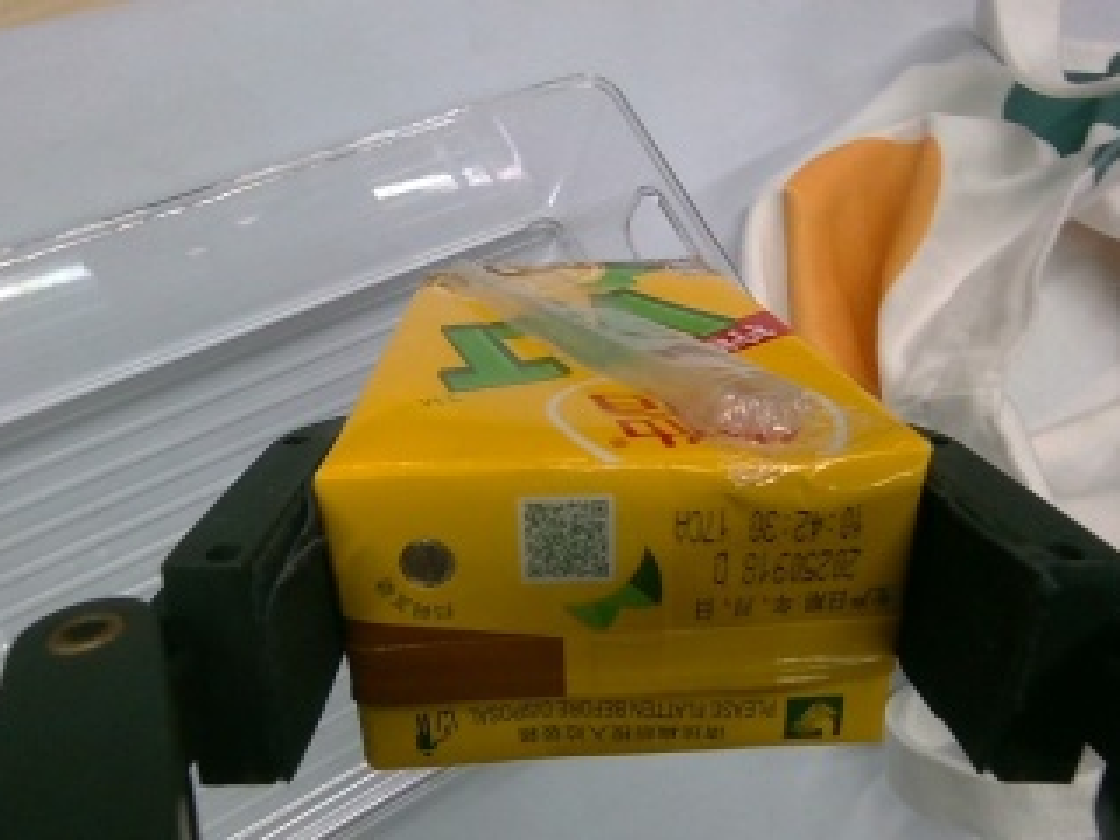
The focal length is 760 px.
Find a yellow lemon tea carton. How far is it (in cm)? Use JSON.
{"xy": [621, 568], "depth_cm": 7.9}
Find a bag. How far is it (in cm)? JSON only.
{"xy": [1013, 250], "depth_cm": 23.7}
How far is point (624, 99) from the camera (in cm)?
33.0
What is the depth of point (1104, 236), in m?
0.344
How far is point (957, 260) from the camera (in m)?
0.260
